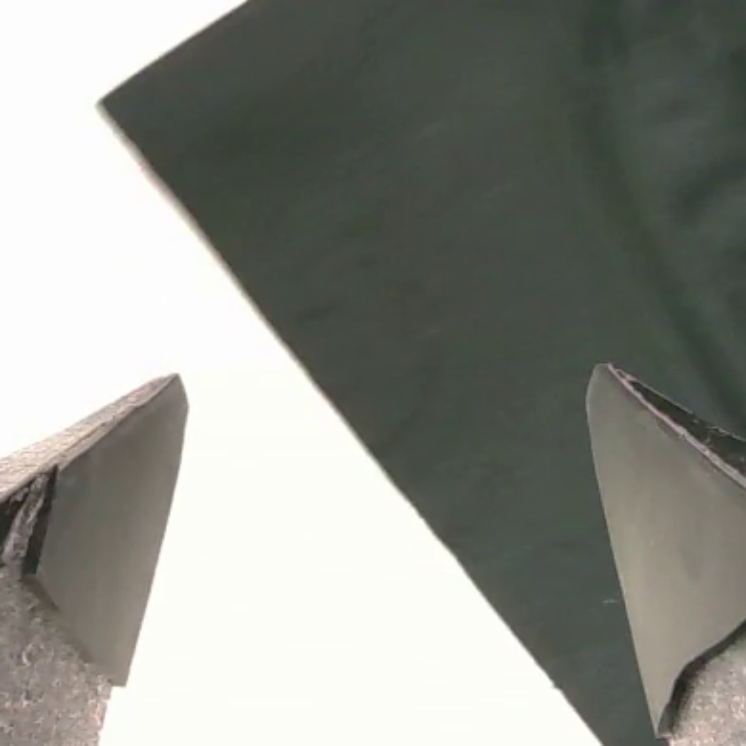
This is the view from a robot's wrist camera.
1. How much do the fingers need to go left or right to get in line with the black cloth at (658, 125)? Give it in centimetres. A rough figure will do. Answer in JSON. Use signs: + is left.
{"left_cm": -10}
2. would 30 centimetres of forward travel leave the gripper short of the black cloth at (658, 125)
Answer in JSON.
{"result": false}
